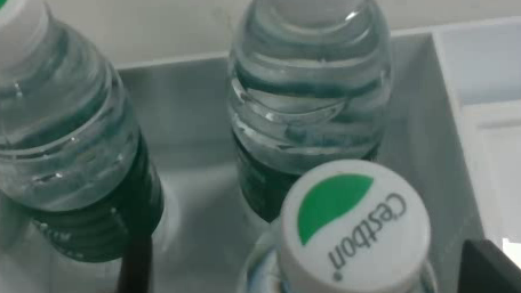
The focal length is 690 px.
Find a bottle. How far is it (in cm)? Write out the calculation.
Pixel: (310, 55)
Edge pixels: (230, 60), (390, 60)
Span in the image = 390 - 230 = 160 px
True span ≈ 5.3 cm
Distance from the camera = focal length * true span / span in the image = 690 * 5.3 / 160 = 22.9 cm
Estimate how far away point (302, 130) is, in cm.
23.7
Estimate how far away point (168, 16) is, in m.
0.428
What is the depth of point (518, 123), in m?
0.275
